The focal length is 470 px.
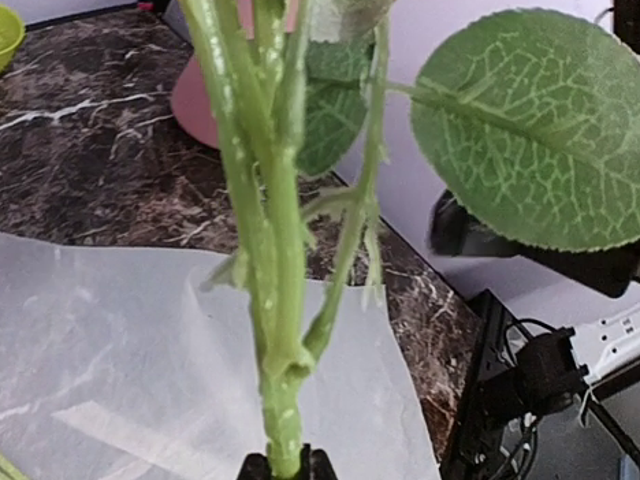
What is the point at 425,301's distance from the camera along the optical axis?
0.611 metres

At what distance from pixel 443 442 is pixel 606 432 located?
48.6 centimetres

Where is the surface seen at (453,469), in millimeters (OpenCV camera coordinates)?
(153, 255, 470)

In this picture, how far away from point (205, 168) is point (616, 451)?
2.844 ft

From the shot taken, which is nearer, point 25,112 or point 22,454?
point 22,454

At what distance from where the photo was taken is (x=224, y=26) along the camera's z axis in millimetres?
64

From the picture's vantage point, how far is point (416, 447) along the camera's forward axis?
0.453 meters

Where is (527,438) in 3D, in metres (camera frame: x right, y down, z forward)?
(0.278, 0.261, 0.545)

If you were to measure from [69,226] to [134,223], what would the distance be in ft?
0.213

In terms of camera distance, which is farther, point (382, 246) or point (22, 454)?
point (382, 246)

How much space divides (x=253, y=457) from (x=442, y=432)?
1.541 ft

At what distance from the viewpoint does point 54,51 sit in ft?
1.546

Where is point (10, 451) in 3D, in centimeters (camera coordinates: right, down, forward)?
(-20.3, 14.6, 24.4)

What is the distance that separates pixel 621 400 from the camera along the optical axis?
0.751 m

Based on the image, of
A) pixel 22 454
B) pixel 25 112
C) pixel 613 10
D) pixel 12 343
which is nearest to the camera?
pixel 613 10

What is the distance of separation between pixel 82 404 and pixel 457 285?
606 mm

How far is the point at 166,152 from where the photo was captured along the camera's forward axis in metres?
0.490

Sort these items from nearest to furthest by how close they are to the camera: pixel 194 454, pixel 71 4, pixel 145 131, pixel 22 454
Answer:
pixel 22 454 < pixel 194 454 < pixel 145 131 < pixel 71 4

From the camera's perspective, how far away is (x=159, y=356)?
351mm

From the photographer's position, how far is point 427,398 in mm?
510

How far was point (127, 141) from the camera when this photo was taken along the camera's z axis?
1.521ft

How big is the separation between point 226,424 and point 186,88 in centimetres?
36.0

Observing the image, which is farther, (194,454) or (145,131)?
(145,131)
